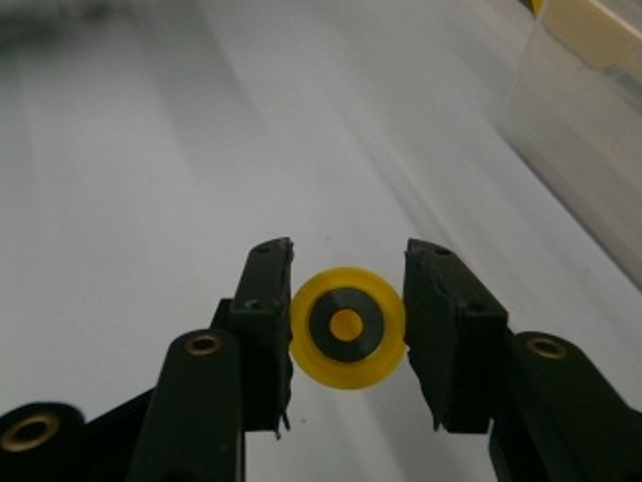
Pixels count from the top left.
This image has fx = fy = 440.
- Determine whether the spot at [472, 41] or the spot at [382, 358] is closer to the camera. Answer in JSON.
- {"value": "spot at [382, 358]"}
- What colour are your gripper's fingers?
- Your gripper's fingers are black.
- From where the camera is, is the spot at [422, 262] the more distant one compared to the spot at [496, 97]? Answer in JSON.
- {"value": false}
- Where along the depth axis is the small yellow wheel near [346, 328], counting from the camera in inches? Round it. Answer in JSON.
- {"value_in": 3}
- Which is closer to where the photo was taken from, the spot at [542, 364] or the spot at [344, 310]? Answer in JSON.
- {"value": "spot at [542, 364]"}
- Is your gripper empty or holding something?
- Holding something
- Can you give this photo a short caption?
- Gripper holding a round yellow object above a pale surface
